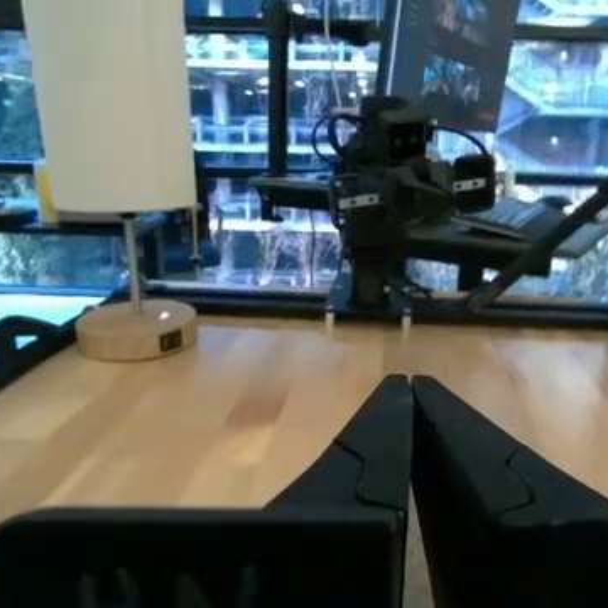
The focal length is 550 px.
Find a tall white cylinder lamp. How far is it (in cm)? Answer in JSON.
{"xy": [114, 102], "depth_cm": 54.3}
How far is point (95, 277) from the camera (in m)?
3.358
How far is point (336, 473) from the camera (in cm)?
6.6
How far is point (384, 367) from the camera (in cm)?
62.9
